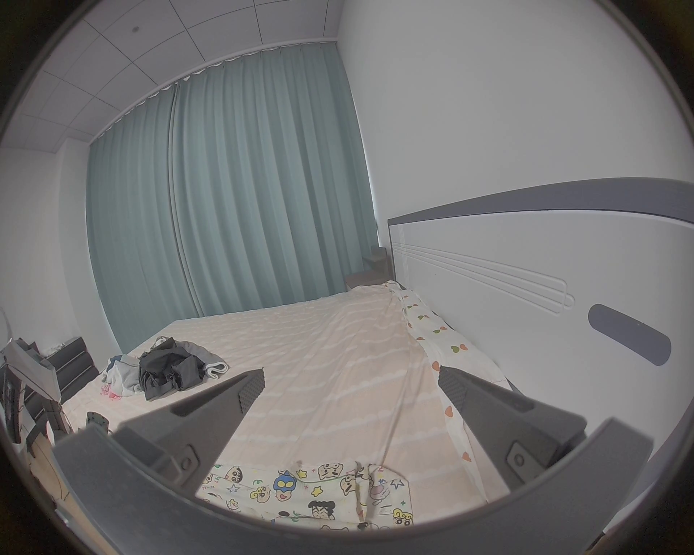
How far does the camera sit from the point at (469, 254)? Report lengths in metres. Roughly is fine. 0.46
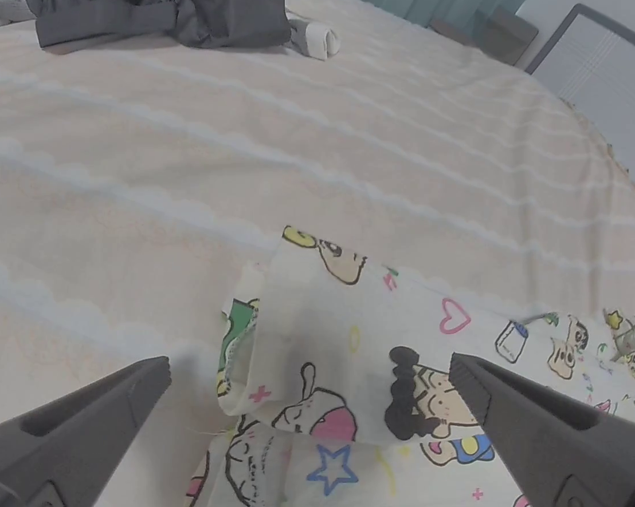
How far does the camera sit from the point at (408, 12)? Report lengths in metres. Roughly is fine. 1.09
